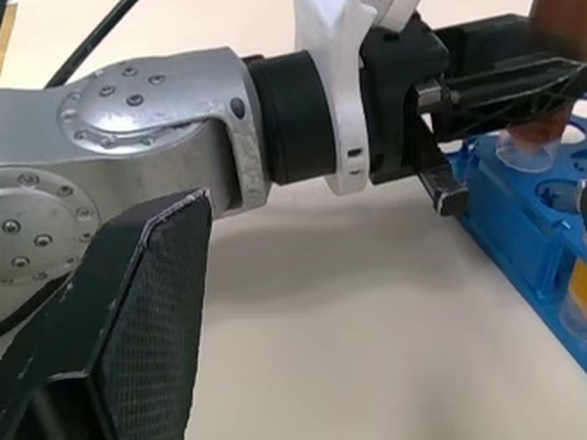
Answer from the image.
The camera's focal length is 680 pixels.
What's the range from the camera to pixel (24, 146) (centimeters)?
20.2 cm.
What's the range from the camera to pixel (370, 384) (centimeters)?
24.8 cm.
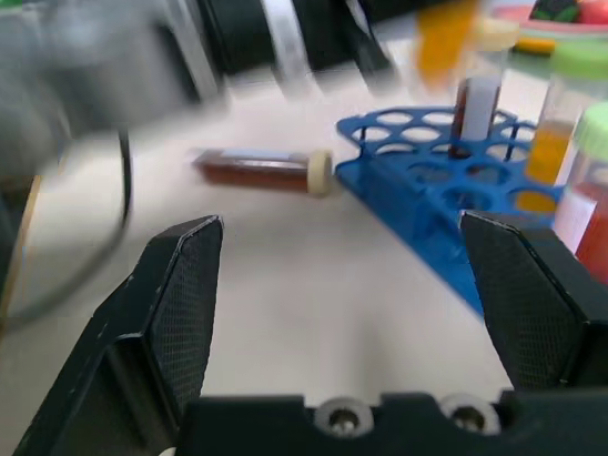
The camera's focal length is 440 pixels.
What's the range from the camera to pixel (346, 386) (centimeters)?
19.7 cm.
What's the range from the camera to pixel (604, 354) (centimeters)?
6.2 cm.
